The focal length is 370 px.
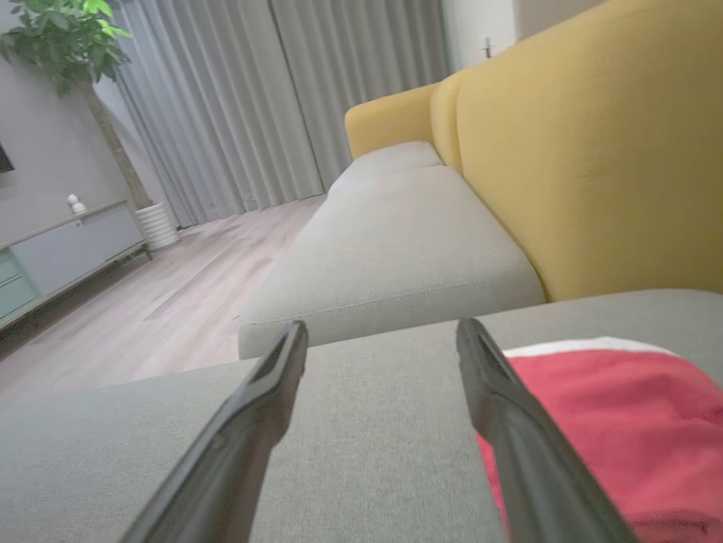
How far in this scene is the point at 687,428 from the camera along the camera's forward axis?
0.189 meters

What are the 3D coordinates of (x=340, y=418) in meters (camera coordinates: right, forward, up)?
(-0.019, 0.320, -0.130)

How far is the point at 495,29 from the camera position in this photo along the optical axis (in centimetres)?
182.6

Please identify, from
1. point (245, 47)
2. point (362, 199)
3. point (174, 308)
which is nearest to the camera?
point (362, 199)

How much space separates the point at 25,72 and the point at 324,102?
7.279 feet

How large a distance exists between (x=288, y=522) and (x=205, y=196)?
4207mm

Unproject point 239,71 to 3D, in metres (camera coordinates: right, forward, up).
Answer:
(-1.108, 3.531, 1.809)

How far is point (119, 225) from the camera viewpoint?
9.233 feet

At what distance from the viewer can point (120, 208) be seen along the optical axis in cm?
284.5

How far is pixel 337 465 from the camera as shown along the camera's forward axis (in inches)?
10.76

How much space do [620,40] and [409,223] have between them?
50.1cm

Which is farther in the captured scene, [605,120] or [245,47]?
[245,47]

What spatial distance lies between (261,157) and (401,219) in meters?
3.272

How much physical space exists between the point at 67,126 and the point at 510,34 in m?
3.193

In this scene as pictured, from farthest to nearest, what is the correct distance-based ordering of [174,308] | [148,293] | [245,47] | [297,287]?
1. [245,47]
2. [148,293]
3. [174,308]
4. [297,287]

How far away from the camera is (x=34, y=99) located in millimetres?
2729

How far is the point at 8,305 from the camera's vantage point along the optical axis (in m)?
1.940

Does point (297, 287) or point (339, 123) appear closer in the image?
point (297, 287)

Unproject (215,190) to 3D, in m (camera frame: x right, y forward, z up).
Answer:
(-1.514, 3.990, 0.835)

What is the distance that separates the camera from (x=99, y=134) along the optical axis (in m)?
3.259

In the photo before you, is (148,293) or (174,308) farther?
(148,293)

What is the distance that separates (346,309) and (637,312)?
41.6 centimetres

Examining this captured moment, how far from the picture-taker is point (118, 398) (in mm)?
476
